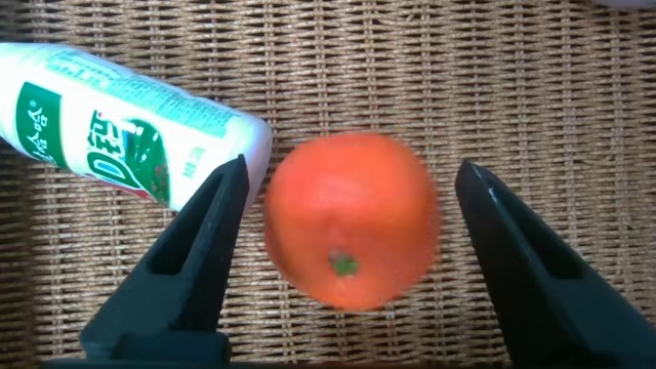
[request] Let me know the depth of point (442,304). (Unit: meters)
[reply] around 0.188 m
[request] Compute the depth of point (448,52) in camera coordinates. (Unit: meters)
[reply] around 0.190 m
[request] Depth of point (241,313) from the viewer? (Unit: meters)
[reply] around 0.180 m
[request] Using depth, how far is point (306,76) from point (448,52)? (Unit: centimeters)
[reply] around 8.3 cm
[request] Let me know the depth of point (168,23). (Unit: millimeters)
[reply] around 179 mm
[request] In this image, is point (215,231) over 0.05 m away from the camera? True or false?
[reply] true
